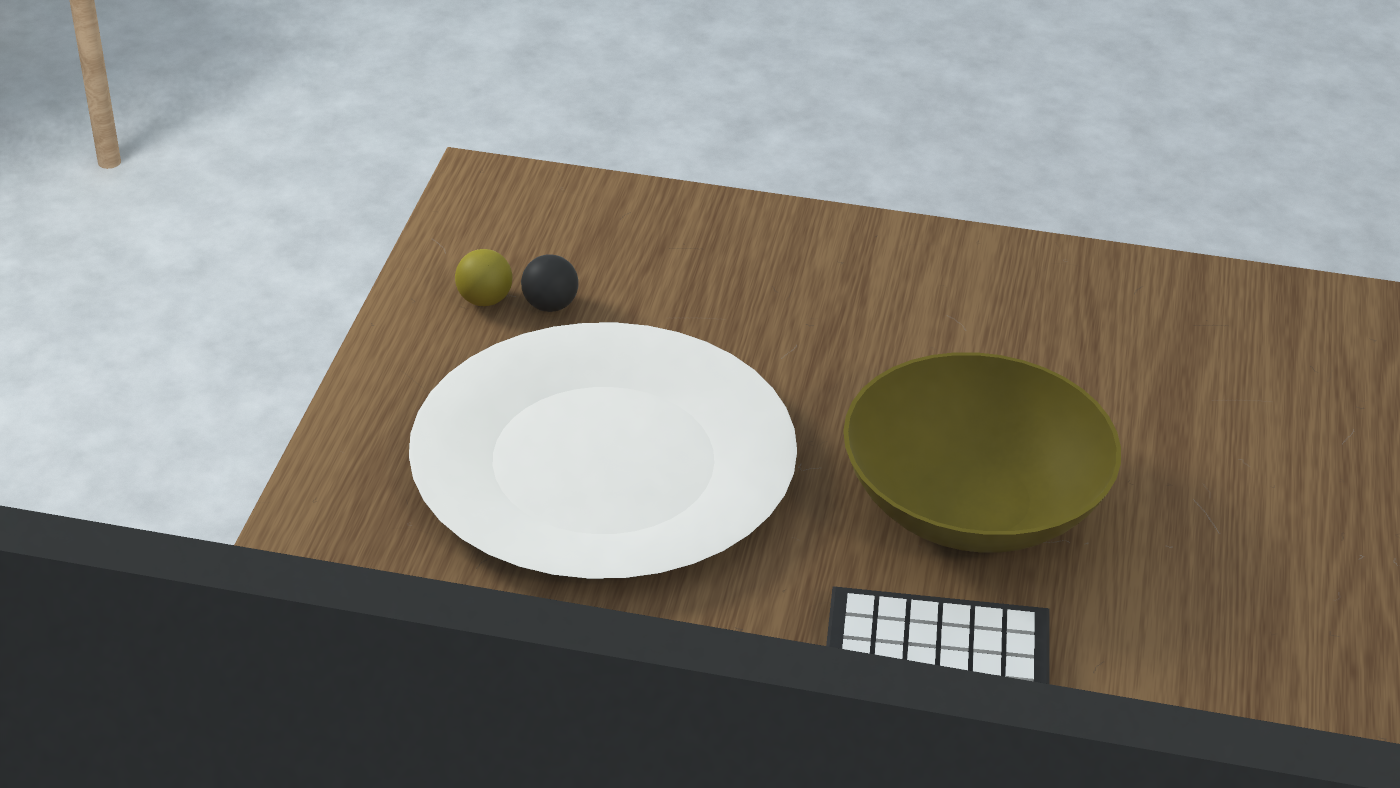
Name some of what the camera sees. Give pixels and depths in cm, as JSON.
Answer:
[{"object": "plate", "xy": [602, 450], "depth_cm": 147.0}]

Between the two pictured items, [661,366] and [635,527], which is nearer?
[635,527]

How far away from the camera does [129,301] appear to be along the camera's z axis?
8.543 feet

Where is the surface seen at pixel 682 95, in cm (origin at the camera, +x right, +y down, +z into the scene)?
(-2.3, -38.9, 296.6)

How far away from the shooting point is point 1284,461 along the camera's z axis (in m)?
1.485

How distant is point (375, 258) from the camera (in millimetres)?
2678

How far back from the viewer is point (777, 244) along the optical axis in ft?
5.426

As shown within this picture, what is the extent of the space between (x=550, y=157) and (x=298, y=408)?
551 millimetres

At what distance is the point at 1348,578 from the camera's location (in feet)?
4.601

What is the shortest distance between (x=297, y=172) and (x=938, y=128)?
2.667 feet

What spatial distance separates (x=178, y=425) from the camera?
2441 millimetres

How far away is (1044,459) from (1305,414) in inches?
7.67

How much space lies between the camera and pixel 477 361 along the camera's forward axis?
151.6 centimetres

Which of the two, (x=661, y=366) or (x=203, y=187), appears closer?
(x=661, y=366)

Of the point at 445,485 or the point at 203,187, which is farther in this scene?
the point at 203,187

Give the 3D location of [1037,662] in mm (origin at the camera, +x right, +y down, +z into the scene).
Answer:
(196, 156, 1322)

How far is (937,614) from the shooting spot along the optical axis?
4.416 ft

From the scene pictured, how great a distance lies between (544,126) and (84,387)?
713mm
